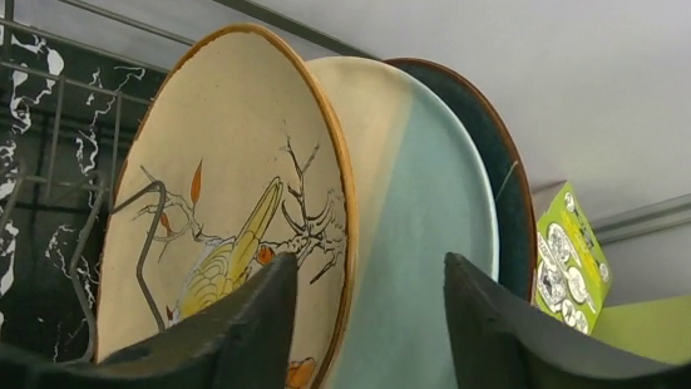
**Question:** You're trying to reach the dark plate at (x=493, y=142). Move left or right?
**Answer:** Right, judging by the image.

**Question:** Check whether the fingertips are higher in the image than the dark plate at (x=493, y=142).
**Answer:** No.

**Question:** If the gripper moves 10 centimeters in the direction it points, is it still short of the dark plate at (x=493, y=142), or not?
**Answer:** no

